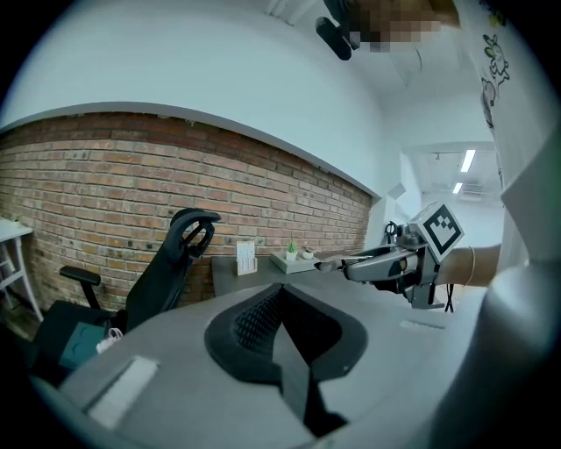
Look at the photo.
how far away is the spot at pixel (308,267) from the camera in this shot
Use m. Roughly 0.685m from the viewpoint.
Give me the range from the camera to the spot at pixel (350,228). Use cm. About 128.2cm.
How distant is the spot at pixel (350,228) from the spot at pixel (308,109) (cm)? Straight line: 112.3cm.
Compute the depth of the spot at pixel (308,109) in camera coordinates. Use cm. Its depth is about 66.8cm.
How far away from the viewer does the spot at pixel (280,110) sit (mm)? About 583mm from the camera.
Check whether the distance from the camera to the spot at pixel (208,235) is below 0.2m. no
